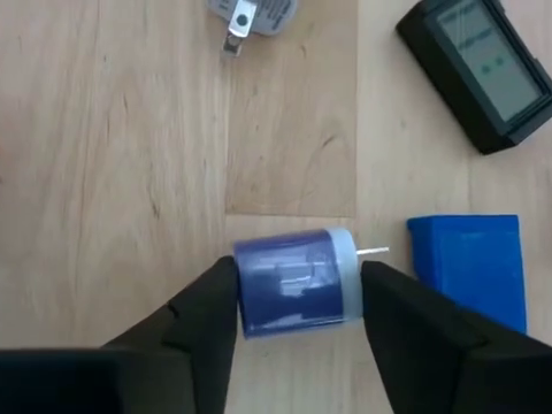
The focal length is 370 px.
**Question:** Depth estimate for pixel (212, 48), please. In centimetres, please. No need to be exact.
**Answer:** Depth: 13 cm.

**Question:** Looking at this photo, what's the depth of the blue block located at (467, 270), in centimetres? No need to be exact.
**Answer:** I'd estimate 12 cm.

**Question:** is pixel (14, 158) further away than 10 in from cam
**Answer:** No

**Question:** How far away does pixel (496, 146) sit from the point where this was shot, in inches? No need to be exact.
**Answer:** The depth is 5 in.

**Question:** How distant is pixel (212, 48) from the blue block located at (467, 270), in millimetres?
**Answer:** Around 114 mm, point to point.

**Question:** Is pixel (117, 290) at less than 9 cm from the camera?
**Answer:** No

